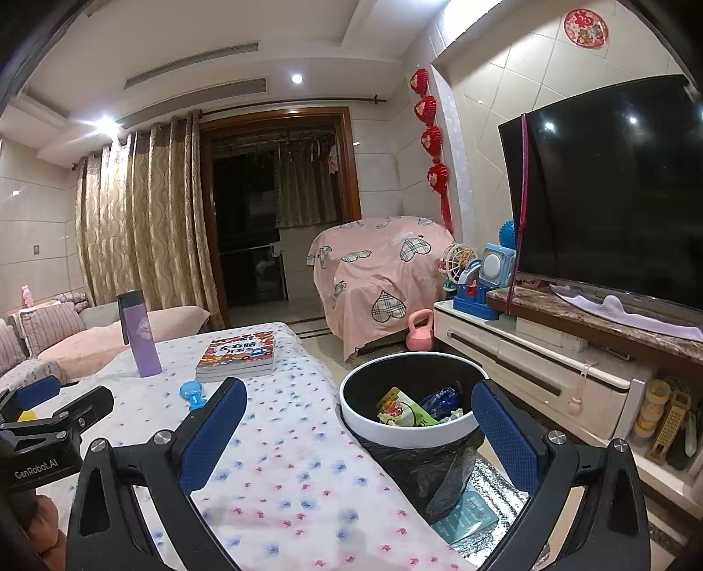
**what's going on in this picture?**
it's a living room seen past a gripper's two jaws, with a table under a patterned cloth, an open trash can, a big tv and some furniture draped with a pink cover.

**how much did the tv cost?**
can't tell from the photo

**How far back from the lens is the point at column 241, row 304? Give it in meters. Roughly is fine.**
3.6 metres

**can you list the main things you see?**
tumbler, book, table, trash can, tv, curtains, kettlebell, red hanging decorations

**How far back from the lens is the point at column 411, row 356? Give it in meters. Roughly is fine.**
0.4 metres

**Where along the depth axis is the point seen at column 308, row 475, counting from the camera? Give it in meters. Roughly is fine.**
0.2 metres

